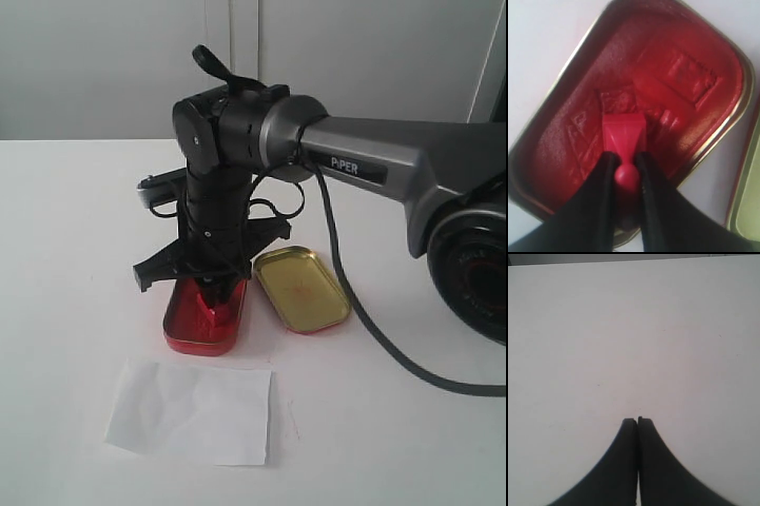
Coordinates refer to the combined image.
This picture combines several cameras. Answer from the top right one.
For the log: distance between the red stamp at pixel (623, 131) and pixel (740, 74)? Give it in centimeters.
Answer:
6.5 cm.
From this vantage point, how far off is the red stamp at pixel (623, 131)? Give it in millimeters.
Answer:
109 mm.
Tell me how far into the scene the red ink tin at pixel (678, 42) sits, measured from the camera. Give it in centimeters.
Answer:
12.5 cm.
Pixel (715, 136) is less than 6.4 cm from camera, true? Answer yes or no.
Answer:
No.
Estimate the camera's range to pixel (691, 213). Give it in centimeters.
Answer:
7.2 cm.
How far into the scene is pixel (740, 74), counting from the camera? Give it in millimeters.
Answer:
127 mm.
